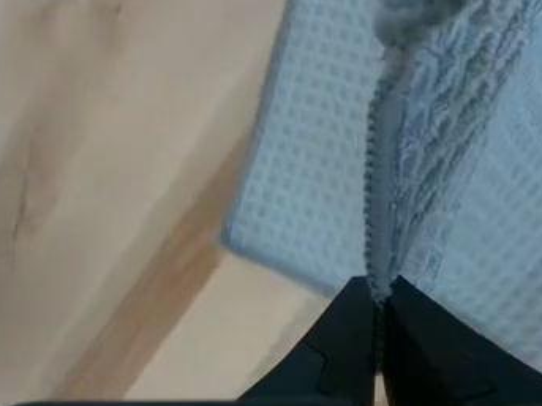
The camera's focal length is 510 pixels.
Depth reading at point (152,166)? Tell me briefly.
Relative to the camera, point (152,166) sits at a depth of 25.4 centimeters.
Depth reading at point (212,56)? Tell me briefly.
Relative to the camera, point (212,56) sits at a depth of 23.7 centimeters.
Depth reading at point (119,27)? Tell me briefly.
Relative to the camera, point (119,27) sits at a depth of 25.2 centimeters.
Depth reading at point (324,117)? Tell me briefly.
Relative to the camera, point (324,117) sits at a depth of 21.8 centimeters.
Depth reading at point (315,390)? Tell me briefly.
Relative to the camera, point (315,390) sits at a depth of 6.0 centimeters.
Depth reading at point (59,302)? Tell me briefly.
Relative to the camera, point (59,302) sits at a depth of 28.1 centimeters.
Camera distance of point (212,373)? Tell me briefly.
Seen from the camera, point (212,373) lies at a depth of 25.4 centimeters.
